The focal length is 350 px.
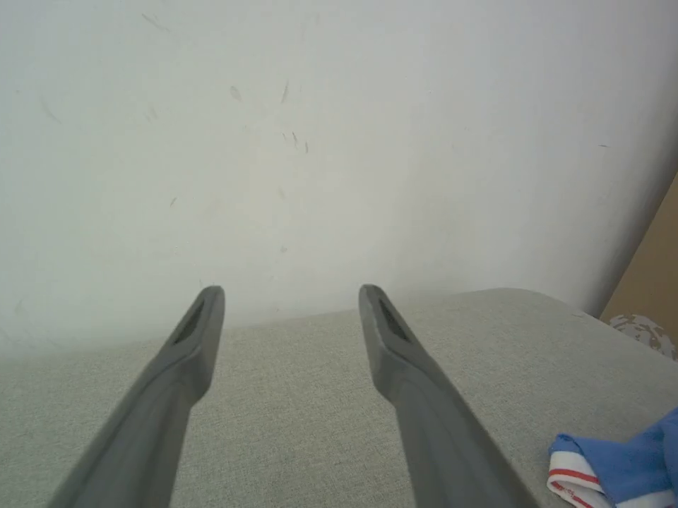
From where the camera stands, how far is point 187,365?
0.233 ft

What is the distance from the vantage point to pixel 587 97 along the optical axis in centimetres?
64.5

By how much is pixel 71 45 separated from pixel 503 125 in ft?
2.037

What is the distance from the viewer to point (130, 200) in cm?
41.7

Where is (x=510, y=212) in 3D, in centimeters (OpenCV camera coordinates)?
(32.9, -8.2, 70.4)

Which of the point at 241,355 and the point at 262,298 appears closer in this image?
the point at 241,355

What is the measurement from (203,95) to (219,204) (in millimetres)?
140

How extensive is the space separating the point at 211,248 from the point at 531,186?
1.961ft

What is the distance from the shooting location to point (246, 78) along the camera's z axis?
41.4 centimetres

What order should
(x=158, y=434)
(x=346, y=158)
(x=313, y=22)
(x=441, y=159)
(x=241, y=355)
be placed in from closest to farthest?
1. (x=158, y=434)
2. (x=241, y=355)
3. (x=313, y=22)
4. (x=346, y=158)
5. (x=441, y=159)

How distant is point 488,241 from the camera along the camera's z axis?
71.8 centimetres

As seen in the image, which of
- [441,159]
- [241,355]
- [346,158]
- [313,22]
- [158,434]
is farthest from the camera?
[441,159]

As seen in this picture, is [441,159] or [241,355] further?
[441,159]

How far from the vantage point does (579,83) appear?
2.044 ft

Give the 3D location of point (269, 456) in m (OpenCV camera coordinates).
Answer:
(-0.050, 0.146, 0.249)

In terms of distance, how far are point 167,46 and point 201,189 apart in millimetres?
170

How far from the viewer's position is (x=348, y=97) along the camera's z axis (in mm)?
478

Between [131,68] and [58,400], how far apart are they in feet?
1.131

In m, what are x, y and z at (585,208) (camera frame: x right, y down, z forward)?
(0.510, -0.095, 0.763)

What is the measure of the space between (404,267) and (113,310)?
1.584 ft

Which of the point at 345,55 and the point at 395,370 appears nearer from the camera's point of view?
the point at 395,370

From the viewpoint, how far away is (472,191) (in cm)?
64.3

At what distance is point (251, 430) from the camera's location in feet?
0.883
